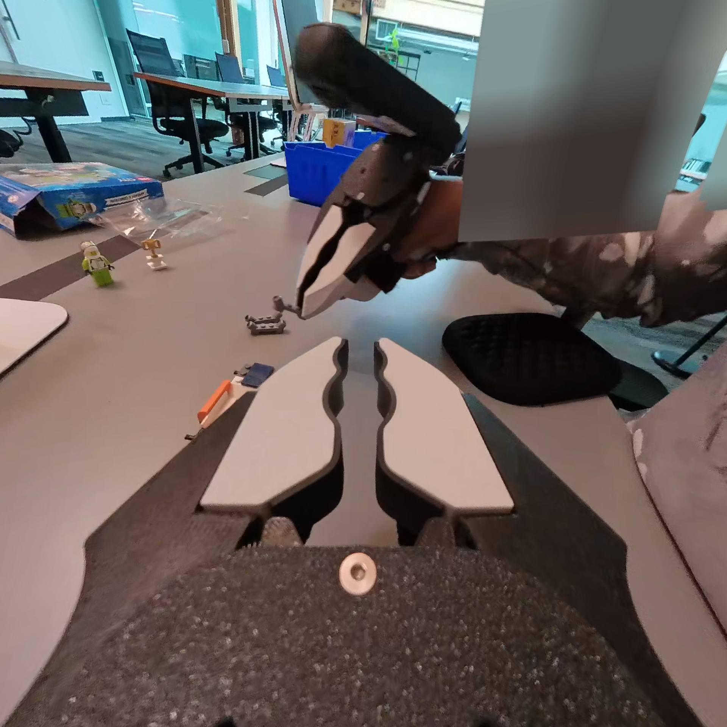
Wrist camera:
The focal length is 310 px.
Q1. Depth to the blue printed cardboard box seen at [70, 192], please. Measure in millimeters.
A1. It's roughly 389 mm from the lens.

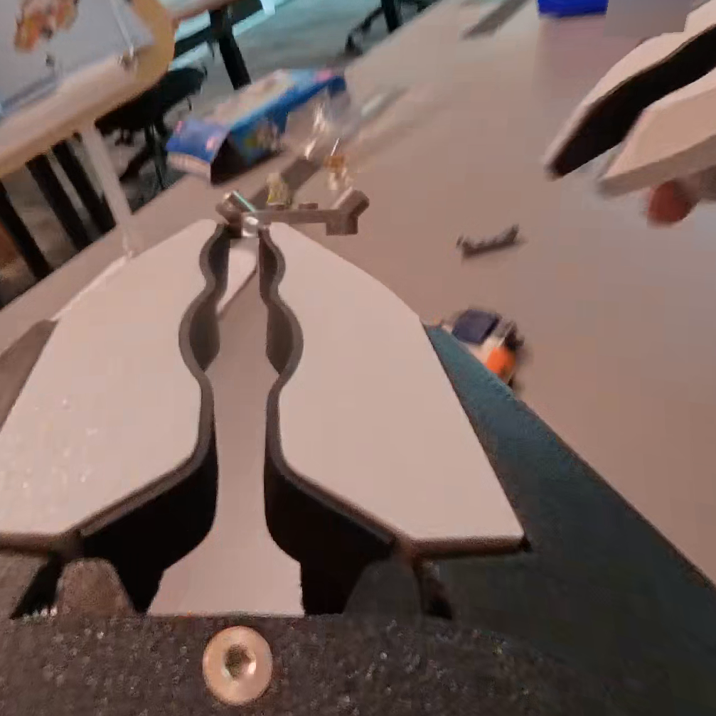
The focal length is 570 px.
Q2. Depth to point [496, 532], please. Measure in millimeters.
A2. It's roughly 72 mm from the lens.

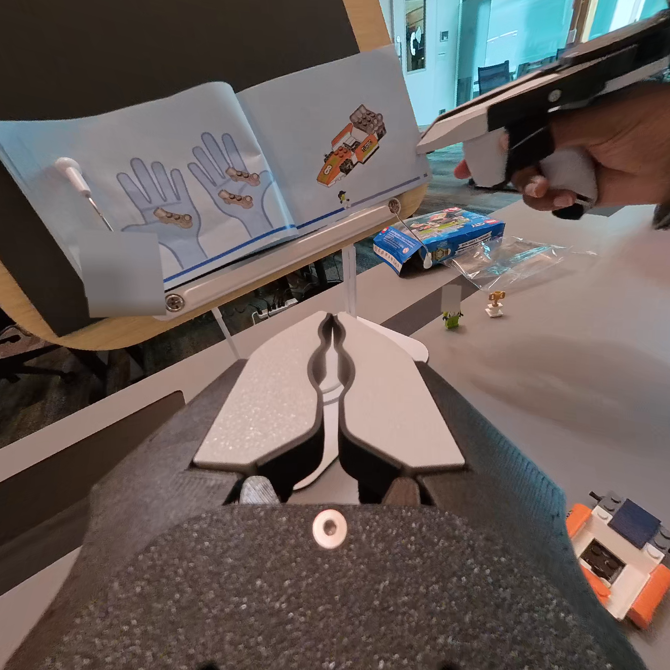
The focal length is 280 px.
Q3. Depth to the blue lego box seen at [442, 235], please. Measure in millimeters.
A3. It's roughly 474 mm from the lens.

